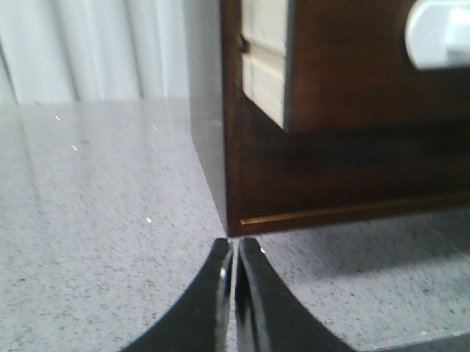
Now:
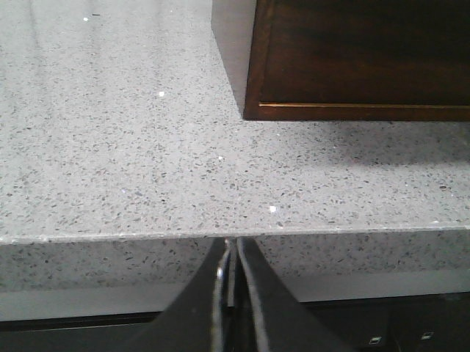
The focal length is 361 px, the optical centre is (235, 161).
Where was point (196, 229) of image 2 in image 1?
out of view
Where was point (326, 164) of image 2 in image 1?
[311, 280]
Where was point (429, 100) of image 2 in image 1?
[399, 197]
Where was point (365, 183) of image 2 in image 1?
[351, 297]
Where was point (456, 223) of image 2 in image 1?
[444, 331]
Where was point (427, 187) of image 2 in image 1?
[411, 293]
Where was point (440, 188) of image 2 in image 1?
[423, 292]
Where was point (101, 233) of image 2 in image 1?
out of view
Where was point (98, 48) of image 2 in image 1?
[88, 179]
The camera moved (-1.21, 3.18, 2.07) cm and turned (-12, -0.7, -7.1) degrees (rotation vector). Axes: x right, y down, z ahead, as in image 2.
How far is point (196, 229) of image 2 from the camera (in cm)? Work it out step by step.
In image 1: out of view, so can't triangulate
Estimated depth ≈ 18.5 cm
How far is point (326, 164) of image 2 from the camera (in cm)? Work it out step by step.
In image 1: (311, 280)
Lens distortion: small
Corrected for the turn = (311, 280) rotated by (12, 0.7, 7.1) degrees = (302, 209)
Disparity in y = 209 - 164 = 45 px
Pixels from centre = 209 - 161 = 48 px
Depth = (focal length × move down - pixels from centre × move ahead) / disparity = (361 × 3.18 - 48 × 2.07) / 45 = (1147.98 - 99.36) / 45 = 1048.62 / 45 = 23.3 cm
